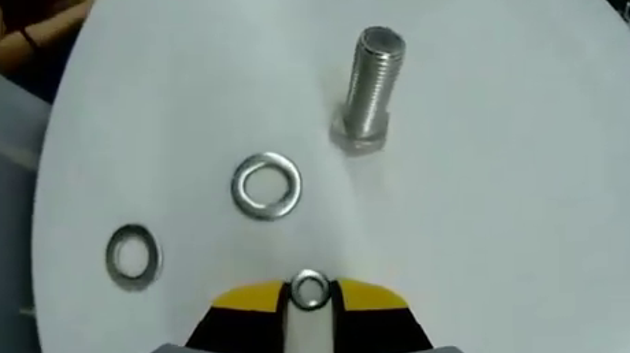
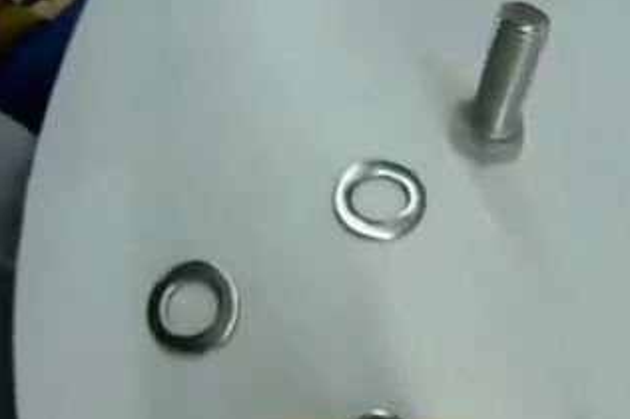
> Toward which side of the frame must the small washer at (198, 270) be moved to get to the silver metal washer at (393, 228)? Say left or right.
right
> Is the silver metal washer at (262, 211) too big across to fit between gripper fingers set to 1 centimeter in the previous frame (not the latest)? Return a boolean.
true
